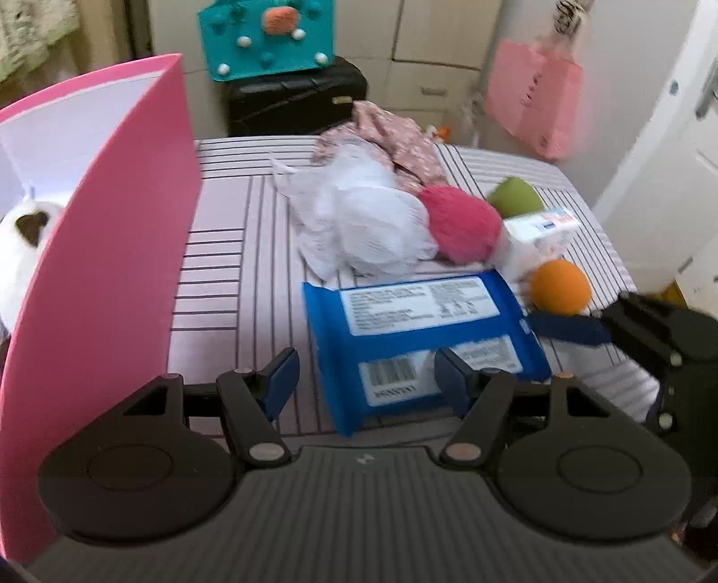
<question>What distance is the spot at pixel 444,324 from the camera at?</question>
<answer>17.9cm</answer>
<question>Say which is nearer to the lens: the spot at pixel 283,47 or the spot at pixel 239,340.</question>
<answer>the spot at pixel 239,340</answer>
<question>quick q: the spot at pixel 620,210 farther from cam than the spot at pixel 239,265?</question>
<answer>yes</answer>
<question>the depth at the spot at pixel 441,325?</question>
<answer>17.8cm</answer>
